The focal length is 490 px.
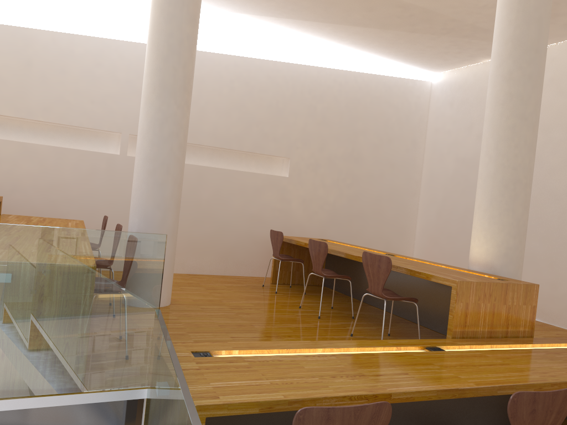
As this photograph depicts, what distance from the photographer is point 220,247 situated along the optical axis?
20.9 feet

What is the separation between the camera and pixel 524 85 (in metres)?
3.98

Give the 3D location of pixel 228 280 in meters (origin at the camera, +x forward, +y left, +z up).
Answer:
(6.01, 0.67, -0.84)

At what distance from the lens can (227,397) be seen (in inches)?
73.3

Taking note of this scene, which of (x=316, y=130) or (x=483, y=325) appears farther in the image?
(x=316, y=130)

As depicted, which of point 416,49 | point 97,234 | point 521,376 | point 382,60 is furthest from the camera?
point 382,60

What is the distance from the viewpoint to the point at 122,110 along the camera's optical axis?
5.81 m

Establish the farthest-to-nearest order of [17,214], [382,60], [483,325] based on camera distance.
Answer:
[382,60] → [17,214] → [483,325]

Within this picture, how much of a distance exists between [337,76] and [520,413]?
561 cm

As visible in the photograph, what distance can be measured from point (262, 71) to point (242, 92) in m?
0.41

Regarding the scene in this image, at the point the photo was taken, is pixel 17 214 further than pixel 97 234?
Yes

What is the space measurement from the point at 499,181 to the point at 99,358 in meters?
3.27

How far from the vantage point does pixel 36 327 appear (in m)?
2.20

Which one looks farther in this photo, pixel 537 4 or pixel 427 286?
pixel 427 286

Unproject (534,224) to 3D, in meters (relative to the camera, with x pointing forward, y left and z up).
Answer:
(5.66, -2.89, -0.14)

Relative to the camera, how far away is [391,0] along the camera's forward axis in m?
5.09

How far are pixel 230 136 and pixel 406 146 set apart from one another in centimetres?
277

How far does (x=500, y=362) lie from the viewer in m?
2.76

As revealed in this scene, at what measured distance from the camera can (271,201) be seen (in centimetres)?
661

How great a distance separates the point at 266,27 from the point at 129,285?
4.78 metres

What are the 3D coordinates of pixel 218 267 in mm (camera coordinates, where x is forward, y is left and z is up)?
(6371, 837, -715)

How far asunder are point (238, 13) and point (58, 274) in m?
4.55

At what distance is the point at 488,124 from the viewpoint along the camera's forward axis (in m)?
4.14
